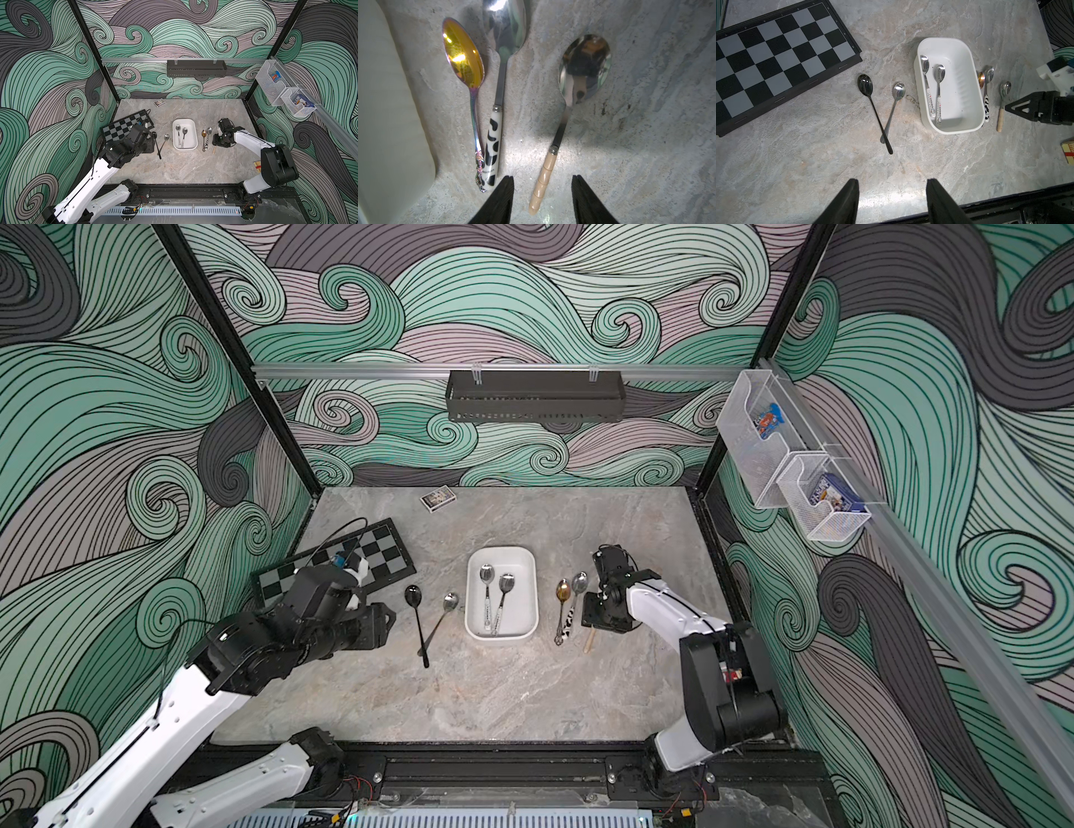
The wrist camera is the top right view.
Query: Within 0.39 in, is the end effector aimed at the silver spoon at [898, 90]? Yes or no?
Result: no
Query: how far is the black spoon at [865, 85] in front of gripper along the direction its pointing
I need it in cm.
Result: Estimated 26.0 cm.
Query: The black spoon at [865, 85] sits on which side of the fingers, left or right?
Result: Should be left.
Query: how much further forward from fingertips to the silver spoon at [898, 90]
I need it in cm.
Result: About 26.4 cm.
